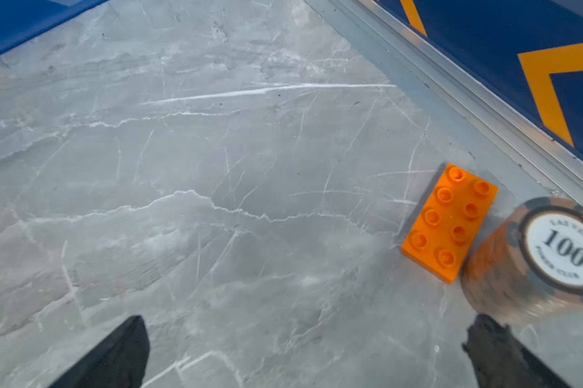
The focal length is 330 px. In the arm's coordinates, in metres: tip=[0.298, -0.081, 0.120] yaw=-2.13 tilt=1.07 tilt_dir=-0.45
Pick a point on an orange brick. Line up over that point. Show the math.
Orange brick: at (449, 221)
Where the gripper would land: (343, 359)
Gap right in the image ≈ 0.068 m
Gap up in the image ≈ 0.067 m
Image right, in the arm's axes = (cos(yaw), sin(yaw)) = (cos(-2.13), sin(-2.13)) = (-0.531, -0.848)
Image up, in the arm's axes = (-sin(yaw), cos(yaw)) = (0.848, -0.531)
Move = gap right × image right + gap up × image up = 0.068 × (-0.531, -0.848) + 0.067 × (0.848, -0.531) = (0.021, -0.093) m
New position = tip + move = (0.298, -0.081) + (0.021, -0.093) = (0.319, -0.174) m
Length of the move = √(0.021² + (-0.093)²) = 0.095 m
Lined up before moving (within 0.02 m)? 0.095 ≥ 0.02, so no
